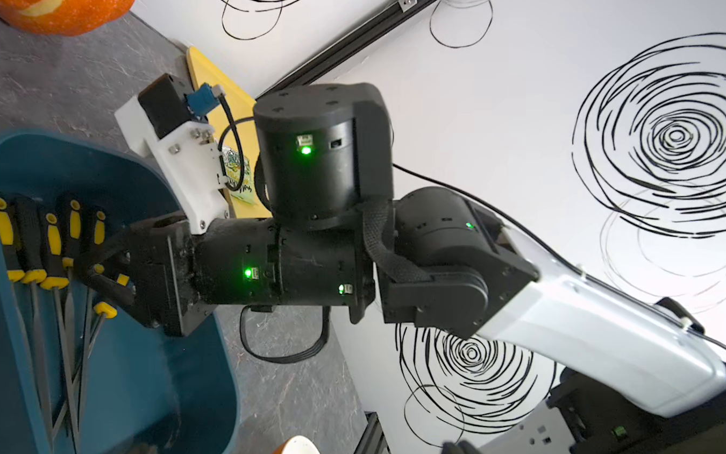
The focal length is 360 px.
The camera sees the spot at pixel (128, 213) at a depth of 31.1 centimetres.
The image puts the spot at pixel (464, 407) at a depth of 76.7 centimetres.
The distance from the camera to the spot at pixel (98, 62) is 38.4 centimetres.
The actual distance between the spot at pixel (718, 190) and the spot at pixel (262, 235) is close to 80.0 centimetres.
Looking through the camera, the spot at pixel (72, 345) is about 22.6 centimetres away.
